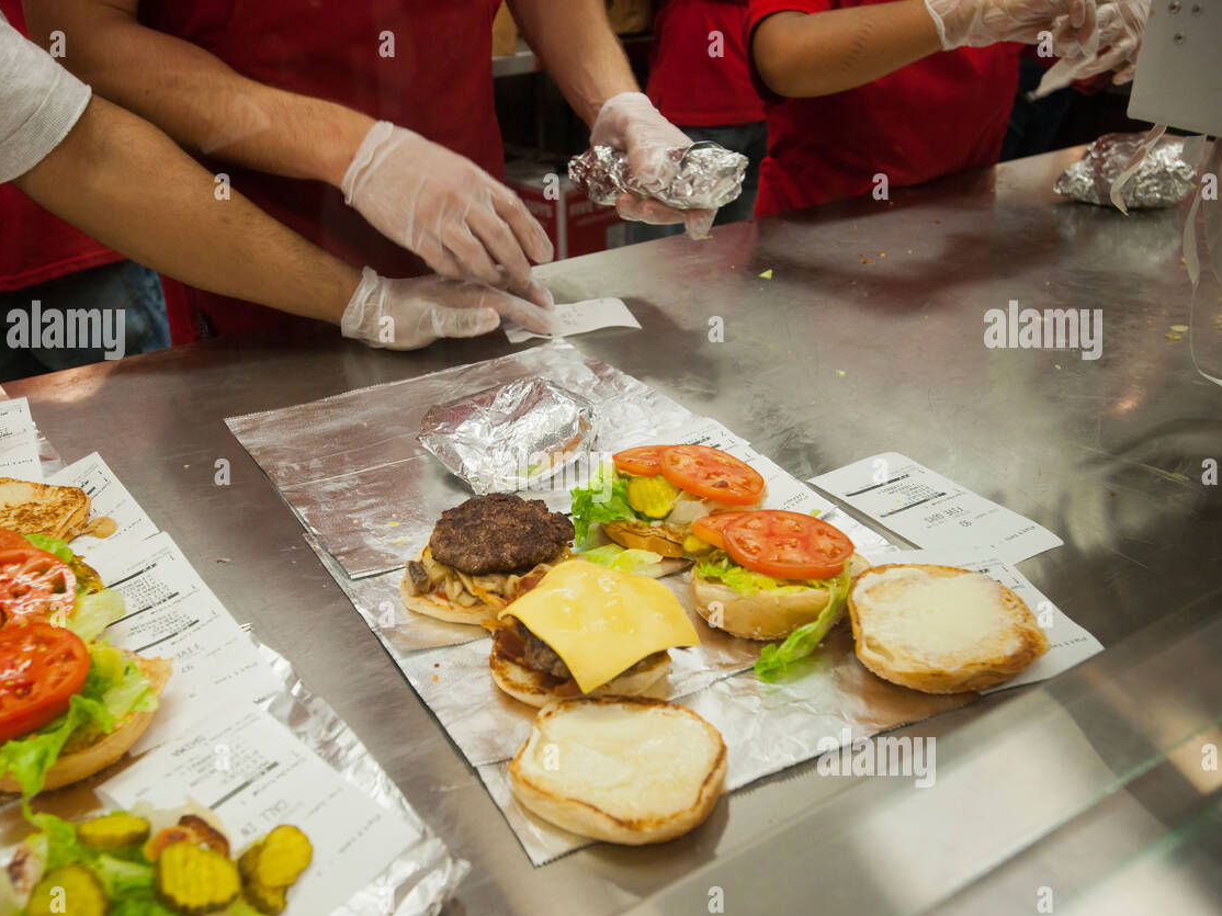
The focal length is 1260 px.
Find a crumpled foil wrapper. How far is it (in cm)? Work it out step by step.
Position in the image: (509, 434)
Opposite edges: (423, 445), (595, 421)
Apparent size = sqrt((595 - 423)^2 + (445 - 421)^2) = 174 px
Physical size: about 10.9 cm
Depth = focal length * physical size / apparent size = 1260 * 10.9 / 174 = 78.9 cm
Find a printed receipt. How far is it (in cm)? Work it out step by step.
Position in the image: (267, 801)
Opposite edges: (158, 749), (392, 860)
Apparent size = sqrt((392 - 158)^2 + (860 - 749)^2) = 259 px
Physical size: about 10.9 cm
Depth = focal length * physical size / apparent size = 1260 * 10.9 / 259 = 53.0 cm
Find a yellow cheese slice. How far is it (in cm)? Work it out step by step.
Position in the image: (601, 620)
Opposite edges: (505, 608), (696, 632)
Apparent size = sqrt((696 - 505)^2 + (632 - 608)^2) = 193 px
Physical size: about 9.0 cm
Depth = focal length * physical size / apparent size = 1260 * 9.0 / 193 = 58.8 cm
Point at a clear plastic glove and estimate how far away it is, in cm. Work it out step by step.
Position in the image: (433, 312)
Opposite edges: (344, 312), (549, 312)
Apparent size = 549 - 344 = 205 px
Physical size: about 15.1 cm
Depth = focal length * physical size / apparent size = 1260 * 15.1 / 205 = 92.8 cm
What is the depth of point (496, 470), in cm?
77.2
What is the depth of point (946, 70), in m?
1.211
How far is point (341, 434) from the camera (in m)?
0.830
